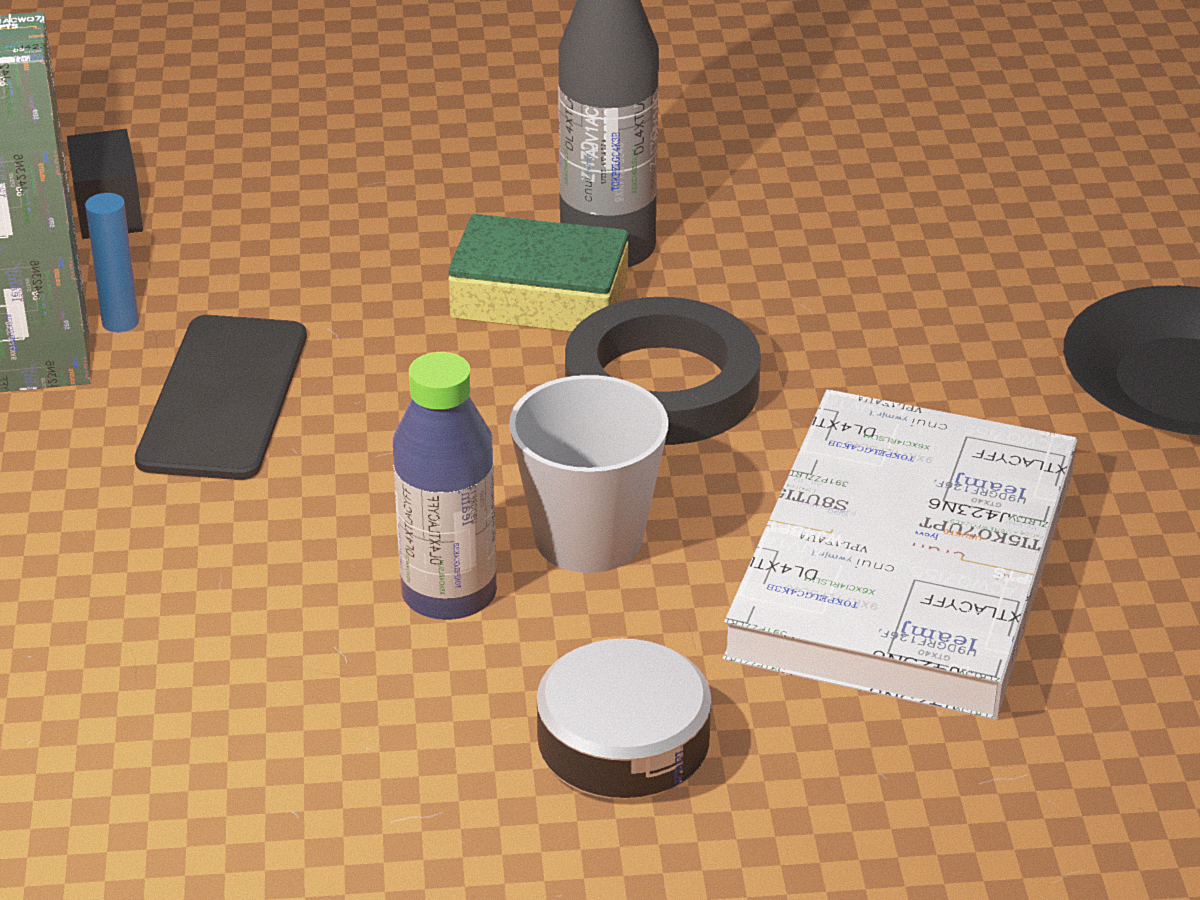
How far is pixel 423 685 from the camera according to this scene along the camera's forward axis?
4.467 feet

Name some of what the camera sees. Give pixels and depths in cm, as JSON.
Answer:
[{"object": "sponge", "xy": [536, 272], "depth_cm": 159.1}, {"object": "bottle", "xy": [444, 493], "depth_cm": 134.9}]

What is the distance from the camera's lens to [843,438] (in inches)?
58.32

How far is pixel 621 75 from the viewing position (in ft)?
5.17

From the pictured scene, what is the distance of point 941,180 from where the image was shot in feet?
5.71

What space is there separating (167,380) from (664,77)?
1.532ft

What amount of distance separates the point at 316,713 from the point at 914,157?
2.077 feet

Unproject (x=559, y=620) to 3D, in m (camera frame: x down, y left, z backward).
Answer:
(0.089, 0.021, -1.401)

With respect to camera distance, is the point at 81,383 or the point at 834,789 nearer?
the point at 834,789

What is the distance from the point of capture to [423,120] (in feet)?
5.90

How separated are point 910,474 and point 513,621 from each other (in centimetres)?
23.3

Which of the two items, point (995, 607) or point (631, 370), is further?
point (631, 370)

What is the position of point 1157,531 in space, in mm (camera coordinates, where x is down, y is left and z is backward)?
(44, -303, -1459)

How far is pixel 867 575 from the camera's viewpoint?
1.39m

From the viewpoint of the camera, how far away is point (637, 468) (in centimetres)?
138.4

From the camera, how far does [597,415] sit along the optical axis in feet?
4.74

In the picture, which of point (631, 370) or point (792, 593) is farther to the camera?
point (631, 370)

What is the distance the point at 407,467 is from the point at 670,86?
570mm
